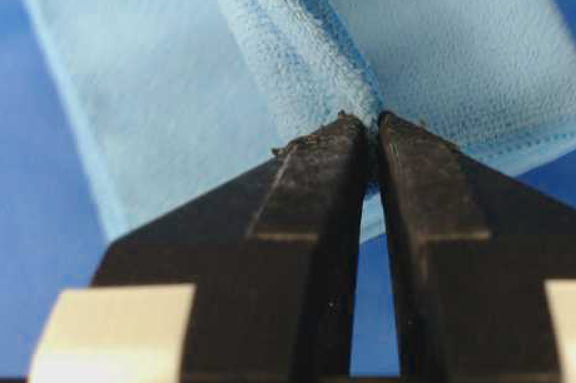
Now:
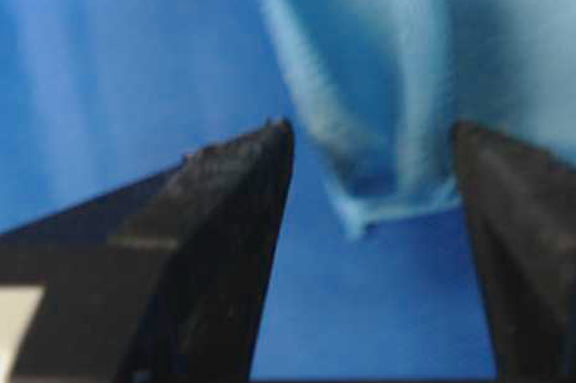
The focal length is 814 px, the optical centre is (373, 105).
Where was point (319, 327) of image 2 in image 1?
out of view
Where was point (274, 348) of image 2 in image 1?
out of view
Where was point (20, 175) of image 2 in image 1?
out of view
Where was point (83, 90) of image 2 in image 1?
out of view
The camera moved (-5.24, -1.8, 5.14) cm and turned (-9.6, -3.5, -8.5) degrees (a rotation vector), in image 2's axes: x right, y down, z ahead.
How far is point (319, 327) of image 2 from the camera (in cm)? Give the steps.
Same point in image 1: out of view, so can't triangulate
Depth ≈ 19.4 cm
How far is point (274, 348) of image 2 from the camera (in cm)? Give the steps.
Same point in image 1: out of view, so can't triangulate
Depth ≈ 19.5 cm
